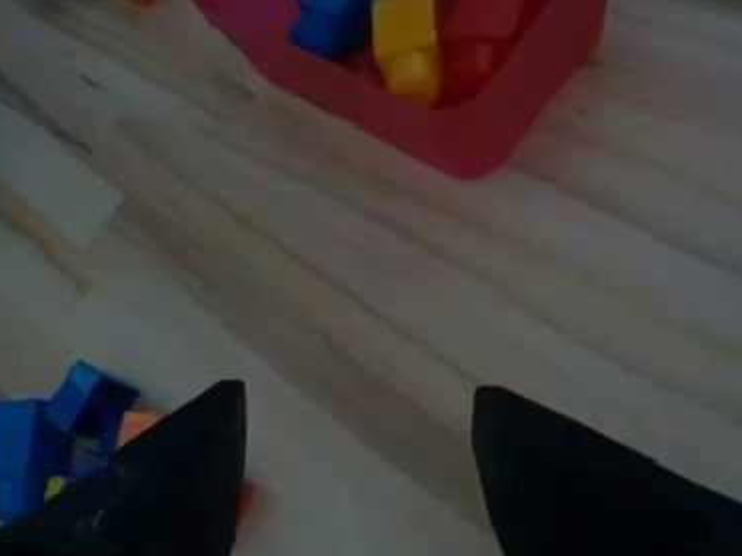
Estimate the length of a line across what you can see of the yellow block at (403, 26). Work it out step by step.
Real size ≈ 3.0 cm
Edge pixels: (373, 30), (434, 22)
Apparent size = sqrt((434 - 373)^2 + (30 - 22)^2) = 62 px
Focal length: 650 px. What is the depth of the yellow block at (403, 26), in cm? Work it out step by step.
Depth = focal length * real size / apparent size = 650 * 3.0 / 62 = 31.5 cm
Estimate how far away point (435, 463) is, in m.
0.27
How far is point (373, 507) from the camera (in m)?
0.27
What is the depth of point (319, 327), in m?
0.31
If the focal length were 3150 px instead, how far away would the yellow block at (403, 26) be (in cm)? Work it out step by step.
Depth = focal length * real size / apparent size = 3150 * 3.0 / 62 = 152.4 cm
